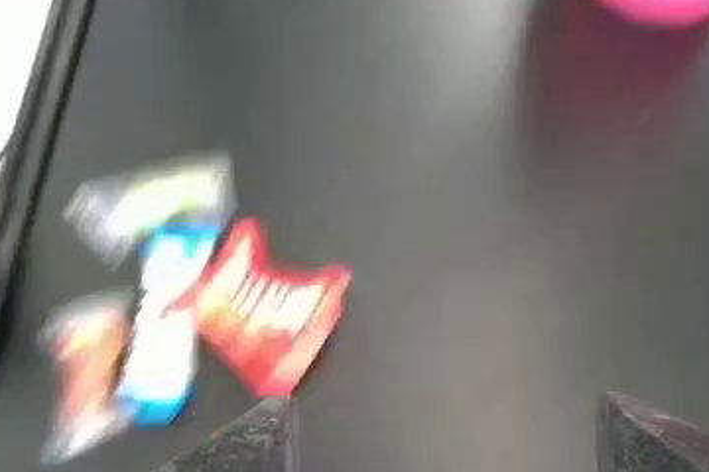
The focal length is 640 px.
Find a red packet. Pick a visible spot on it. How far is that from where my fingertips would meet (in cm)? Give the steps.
Where the fingertips would meet: pixel (444, 433), depth ~ 10.9 cm
Red packet: pixel (264, 307), depth ~ 30.0 cm
Ahead = object depth - fingertip depth = 30.0 - 10.9 = 19.1 cm
Right of the fingertips ~ -6.6 cm
Down from the fingertips ~ -2.6 cm
Distance = sqrt(ahead**2 + right**2 + down**2) = sqrt(19.1**2 + (-6.6)**2 + (-2.6)**2) = 20.4 cm
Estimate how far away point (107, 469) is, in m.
0.291
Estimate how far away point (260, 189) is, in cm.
34.7
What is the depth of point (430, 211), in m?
0.351
